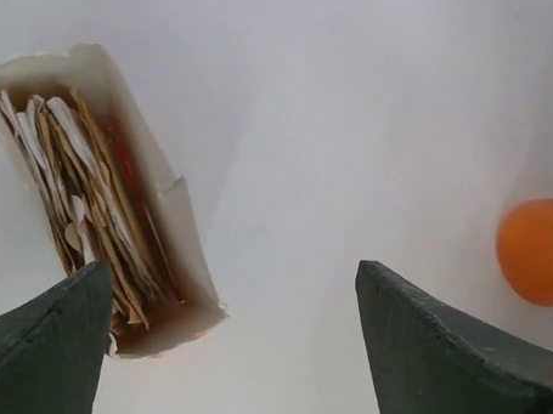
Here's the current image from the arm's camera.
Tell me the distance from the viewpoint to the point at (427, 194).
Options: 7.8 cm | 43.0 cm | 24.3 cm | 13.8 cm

43.0 cm

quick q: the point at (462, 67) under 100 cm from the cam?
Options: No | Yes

Yes

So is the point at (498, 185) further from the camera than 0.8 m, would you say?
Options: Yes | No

No

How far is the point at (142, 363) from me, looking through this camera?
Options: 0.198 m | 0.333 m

0.333 m

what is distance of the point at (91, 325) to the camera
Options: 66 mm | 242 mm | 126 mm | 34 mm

126 mm

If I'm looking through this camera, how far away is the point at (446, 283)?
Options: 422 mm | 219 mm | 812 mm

422 mm

